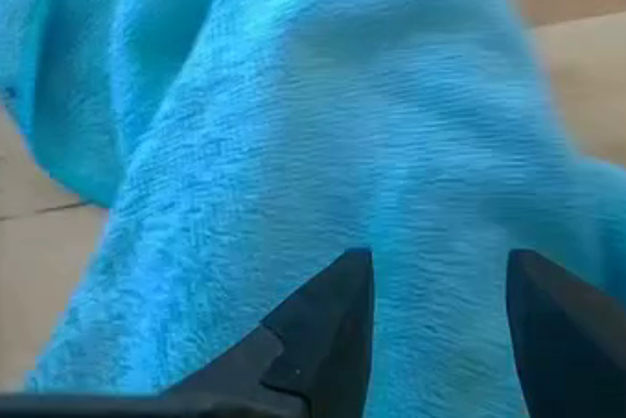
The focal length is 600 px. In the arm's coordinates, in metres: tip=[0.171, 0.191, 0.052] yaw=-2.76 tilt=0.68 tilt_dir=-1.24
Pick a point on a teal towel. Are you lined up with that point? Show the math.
Teal towel: pixel (234, 13)
Going straight down, the gripper lands at: (433, 301)
Gap right in the picture ≈ -0.050 m
Gap up in the picture ≈ 0.072 m
Picture right, in the arm's axes = (cos(yaw), sin(yaw)) = (cos(-2.76), sin(-2.76)) = (-0.928, -0.372)
Picture up, in the arm's axes = (-sin(yaw), cos(yaw)) = (0.372, -0.928)
Move = gap right × picture right + gap up × picture up = -0.050 × (-0.928, -0.372) + 0.072 × (0.372, -0.928) = (0.073, -0.048) m
Goal = tip + move = (0.171, 0.191) + (0.073, -0.048) = (0.244, 0.143) m
Distance to move = √(0.073² + (-0.048)²) = 0.087 m
Lined up (within 0.02 m)? 0.087 ≥ 0.02, so no
